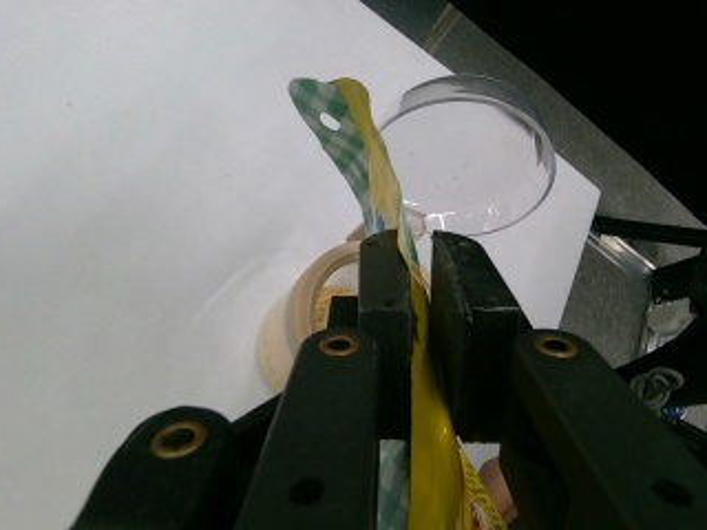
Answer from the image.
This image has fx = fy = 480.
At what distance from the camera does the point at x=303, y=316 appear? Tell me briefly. Looks like 0.214 m.
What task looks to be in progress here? Handling a packet with the gripper.
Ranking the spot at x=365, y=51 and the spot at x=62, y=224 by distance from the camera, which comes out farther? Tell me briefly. The spot at x=365, y=51 is farther.
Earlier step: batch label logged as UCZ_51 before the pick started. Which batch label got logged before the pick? The logged batch label was UCZ_51.
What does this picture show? A black gripper is holding a yellow and green-checked packet over a white surface, with a clear round dish and a beige round container nearby.
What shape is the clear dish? It's round with a low rim.
